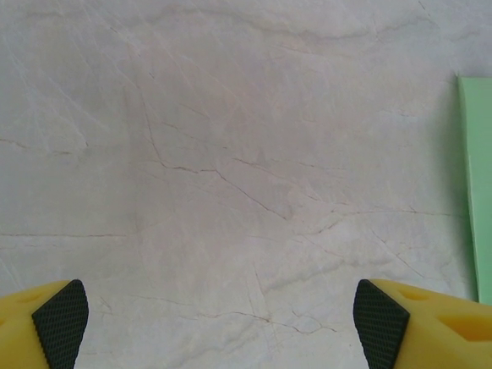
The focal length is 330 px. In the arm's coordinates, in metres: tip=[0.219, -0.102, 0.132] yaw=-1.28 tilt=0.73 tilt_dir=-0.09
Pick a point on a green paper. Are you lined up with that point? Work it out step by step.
Green paper: at (476, 90)
Going straight down, the gripper lands at: (158, 269)
Error right in the image ≈ 0.288 m
Error up in the image ≈ 0.151 m
Image right, in the arm's axes = (cos(yaw), sin(yaw)) = (cos(-1.28), sin(-1.28)) = (0.287, -0.958)
Image up, in the arm's axes = (-sin(yaw), cos(yaw)) = (0.958, 0.287)
Move = error right × image right + error up × image up = 0.288 × (0.287, -0.958) + 0.151 × (0.958, 0.287) = (0.227, -0.233) m
New position = tip + move = (0.219, -0.102) + (0.227, -0.233) = (0.446, -0.335) m
Distance to move = √(0.227² + (-0.233)²) = 0.325 m
Lined up (within 0.02 m)? 0.325 ≥ 0.02, so no
